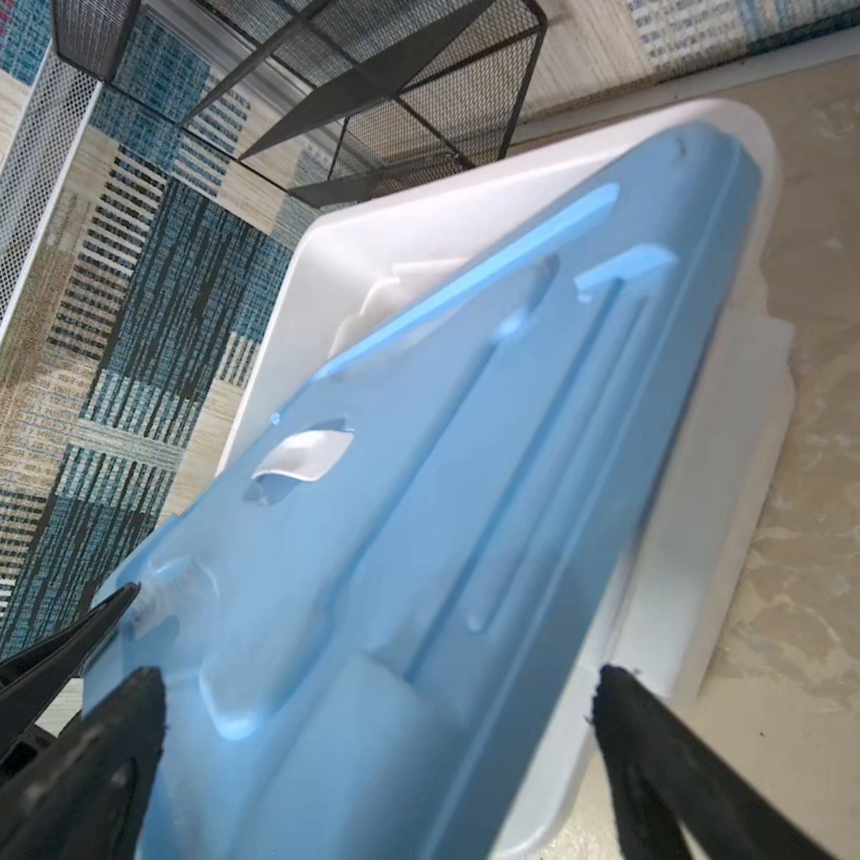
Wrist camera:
| the blue lid located at (x=497, y=404) left or right of hand | Right |
| EE-frame vertical error the blue lid located at (x=497, y=404) | Up: 3.1 cm |
